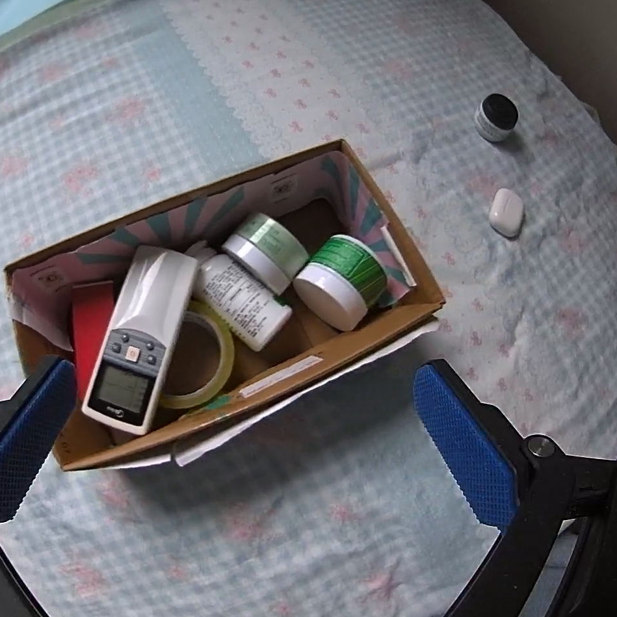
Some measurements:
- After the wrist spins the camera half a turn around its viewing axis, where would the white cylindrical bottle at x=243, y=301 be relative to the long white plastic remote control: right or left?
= left
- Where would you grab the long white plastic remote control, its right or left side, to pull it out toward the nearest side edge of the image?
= left
